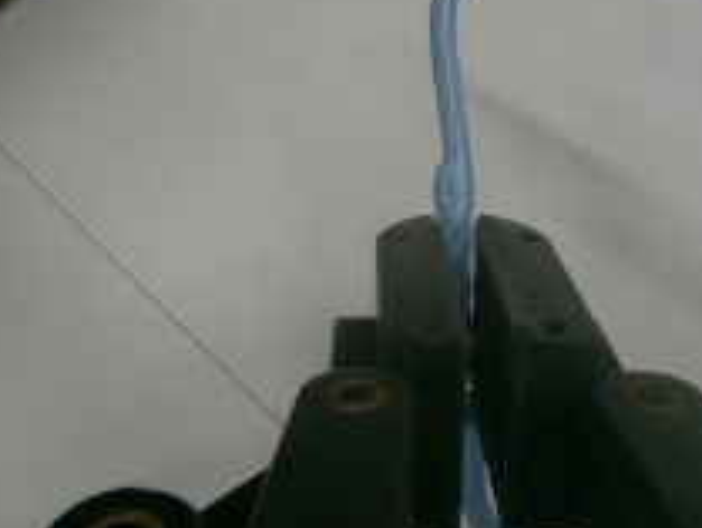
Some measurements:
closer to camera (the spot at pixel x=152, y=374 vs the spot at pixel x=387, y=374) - The spot at pixel x=387, y=374.
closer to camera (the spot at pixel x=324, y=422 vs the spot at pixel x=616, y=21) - The spot at pixel x=324, y=422.
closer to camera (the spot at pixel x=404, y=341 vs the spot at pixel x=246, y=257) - The spot at pixel x=404, y=341.
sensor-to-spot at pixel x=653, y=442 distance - 6.5 cm.
